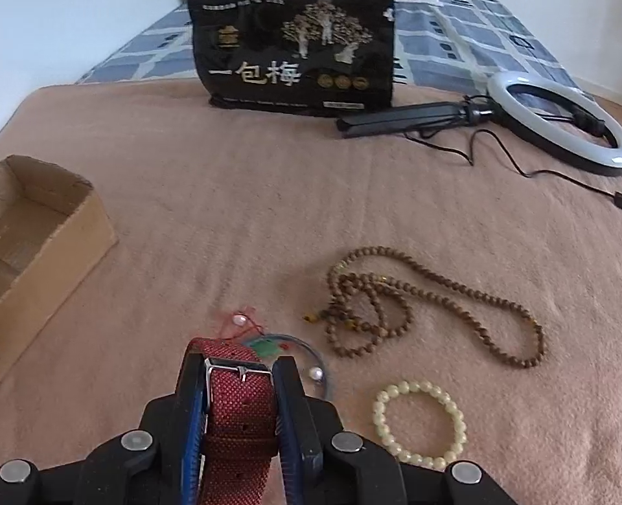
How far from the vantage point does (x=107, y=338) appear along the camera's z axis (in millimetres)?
261

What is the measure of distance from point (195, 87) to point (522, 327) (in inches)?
19.31

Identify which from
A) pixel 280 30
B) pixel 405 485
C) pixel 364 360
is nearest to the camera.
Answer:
pixel 405 485

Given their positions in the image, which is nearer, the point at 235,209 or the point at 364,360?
the point at 364,360

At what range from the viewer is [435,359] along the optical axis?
0.260m

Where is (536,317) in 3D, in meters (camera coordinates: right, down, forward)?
(0.185, 0.050, 0.282)

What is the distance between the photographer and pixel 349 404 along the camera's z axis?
239 millimetres

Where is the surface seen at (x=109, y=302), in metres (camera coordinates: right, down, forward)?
(-0.156, 0.040, 0.282)

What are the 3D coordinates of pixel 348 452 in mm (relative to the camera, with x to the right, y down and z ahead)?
(10, 43, 78)

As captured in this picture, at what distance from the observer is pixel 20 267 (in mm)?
292

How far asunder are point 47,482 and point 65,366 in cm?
22.6

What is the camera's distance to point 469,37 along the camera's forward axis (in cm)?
73.2

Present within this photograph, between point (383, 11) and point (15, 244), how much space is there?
0.440 meters

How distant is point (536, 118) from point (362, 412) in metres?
0.412

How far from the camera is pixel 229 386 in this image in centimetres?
10.5

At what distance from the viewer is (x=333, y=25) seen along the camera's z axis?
37.4cm

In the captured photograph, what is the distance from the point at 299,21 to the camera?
1.236ft

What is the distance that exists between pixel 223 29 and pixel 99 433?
421 millimetres

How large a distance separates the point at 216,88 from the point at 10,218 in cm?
28.9

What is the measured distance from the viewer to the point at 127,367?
0.810 feet

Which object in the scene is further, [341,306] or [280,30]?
[280,30]

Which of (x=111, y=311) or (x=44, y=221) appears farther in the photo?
(x=44, y=221)

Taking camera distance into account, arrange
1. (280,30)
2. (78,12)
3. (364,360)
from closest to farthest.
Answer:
(364,360) < (280,30) < (78,12)
